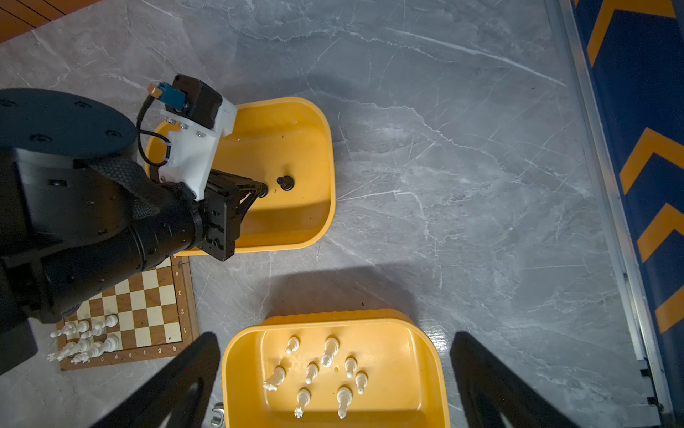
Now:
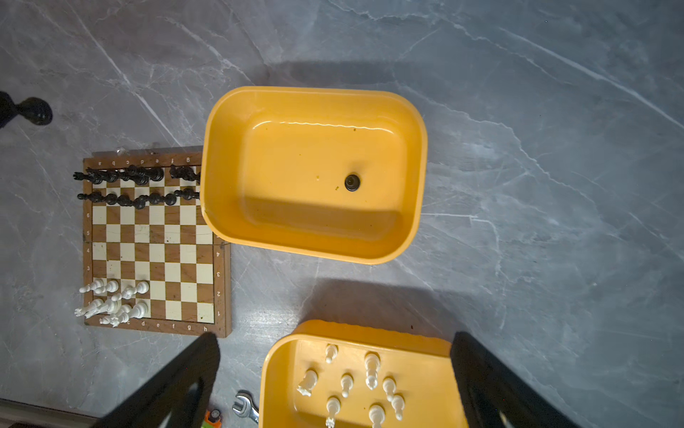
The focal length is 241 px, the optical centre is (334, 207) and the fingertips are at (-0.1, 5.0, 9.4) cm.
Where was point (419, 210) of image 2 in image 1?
[333, 190]
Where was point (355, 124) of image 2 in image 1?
[281, 131]
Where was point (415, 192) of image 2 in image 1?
[330, 176]
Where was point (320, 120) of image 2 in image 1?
[251, 133]
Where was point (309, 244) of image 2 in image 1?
[256, 243]
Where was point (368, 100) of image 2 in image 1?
[278, 107]
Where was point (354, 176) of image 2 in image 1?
[287, 176]
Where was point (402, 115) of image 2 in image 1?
[311, 114]
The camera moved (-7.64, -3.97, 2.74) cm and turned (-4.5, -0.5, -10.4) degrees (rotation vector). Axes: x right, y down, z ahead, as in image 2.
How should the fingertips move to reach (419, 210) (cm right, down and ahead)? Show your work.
Same point in image 1: (333, 190)
Lens distortion: small
Without the rotation = (333, 190) rotated by (4.5, 0.5, 10.4) degrees = (340, 171)
Parallax in x = 340 − 419 = -79 px
Pixels from centre = 340 − 334 = 6 px
Depth = (focal length × move right − pixels from centre × move ahead) / parallax = (241 × (-7.64) − 6 × 2.74) / (-79) = (-1841.24 − 16.44) / (-79) = -1857.68 / (-79) = 23.5 cm
Right of the camera = (x − centre x) × depth / focal length = (419 − 334) × 23.5 / 241 = 8.3 cm
Down from the camera = (y − centre y) × depth / focal length = (210 − 207) × 23.5 / 241 = 0.3 cm
Offset = (right, down, depth) − fingertips = (8.3, 0.3, 23.5) − (-0.1, 5.0, 9.4) = (8.4, -4.7, 14.1) cm
Between the fingers? no
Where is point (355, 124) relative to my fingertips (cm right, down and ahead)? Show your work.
Same point in image 1: (281, 131)
Lens distortion: small
Without the rotation = (281, 131) rotated by (4.5, 0.5, 10.4) degrees = (298, 101)
Parallax in x = 298 − 355 = -57 px
Pixels from centre = 298 − 334 = -36 px
Depth = (focal length × move right − pixels from centre × move ahead) / parallax = (241 × (-7.64) − (-36) × 2.74) / (-57) = (-1841.24 − (-98.64)) / (-57) = -1742.6 / (-57) = 30.6 cm
Right of the camera ≈ 2.7 cm
Down from the camera ≈ -9.8 cm
Offset = (right, down, depth) − fingertips = (2.7, -9.8, 30.6) − (-0.1, 5.0, 9.4) = (2.8, -14.8, 21.2) cm
Between the fingers? no
